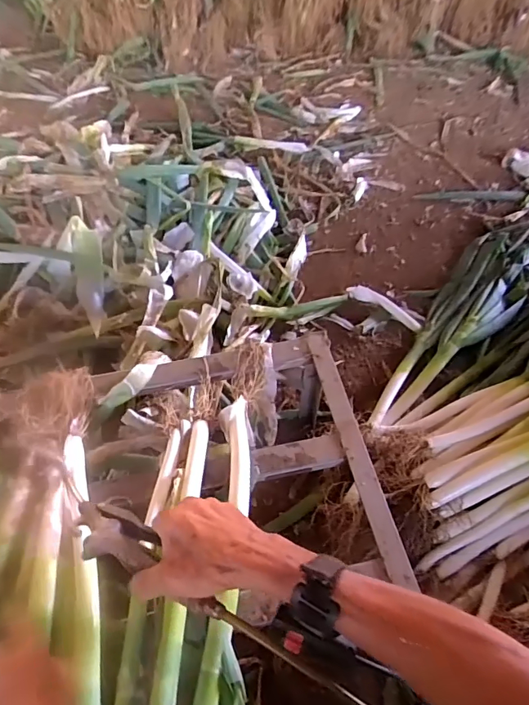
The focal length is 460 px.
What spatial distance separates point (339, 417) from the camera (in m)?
0.64

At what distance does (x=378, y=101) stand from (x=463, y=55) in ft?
1.28

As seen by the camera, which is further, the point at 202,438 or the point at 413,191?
the point at 413,191

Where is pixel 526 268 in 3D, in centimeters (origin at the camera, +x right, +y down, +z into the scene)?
(61.9, -19.2, 113.9)

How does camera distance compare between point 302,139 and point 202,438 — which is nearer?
point 202,438

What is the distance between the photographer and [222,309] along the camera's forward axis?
1.02m

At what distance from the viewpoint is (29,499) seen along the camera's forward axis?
518 millimetres

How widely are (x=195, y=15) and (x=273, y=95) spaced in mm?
412

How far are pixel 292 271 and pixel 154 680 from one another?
90.9 centimetres

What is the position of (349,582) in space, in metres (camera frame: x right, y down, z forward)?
(0.064, 0.175, 0.331)

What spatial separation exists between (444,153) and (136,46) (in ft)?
3.75

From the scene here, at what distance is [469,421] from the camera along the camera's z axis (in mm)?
811

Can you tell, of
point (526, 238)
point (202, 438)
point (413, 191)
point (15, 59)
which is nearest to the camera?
point (202, 438)

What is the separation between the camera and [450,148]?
1.45 metres

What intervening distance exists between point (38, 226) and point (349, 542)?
3.094 feet

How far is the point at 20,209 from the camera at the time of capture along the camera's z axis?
1.09 m

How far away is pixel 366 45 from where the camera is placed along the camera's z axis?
1.74 m

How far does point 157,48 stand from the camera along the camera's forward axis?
5.698 ft

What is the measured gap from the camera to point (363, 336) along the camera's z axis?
107.0 cm

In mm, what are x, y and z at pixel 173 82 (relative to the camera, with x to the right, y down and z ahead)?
(-303, -882, 1610)

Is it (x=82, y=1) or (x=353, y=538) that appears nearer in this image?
(x=353, y=538)

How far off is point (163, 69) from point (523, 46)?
1213mm

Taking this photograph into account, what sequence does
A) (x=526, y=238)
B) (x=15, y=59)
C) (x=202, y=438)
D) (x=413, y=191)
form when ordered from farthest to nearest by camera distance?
(x=15, y=59) → (x=413, y=191) → (x=526, y=238) → (x=202, y=438)
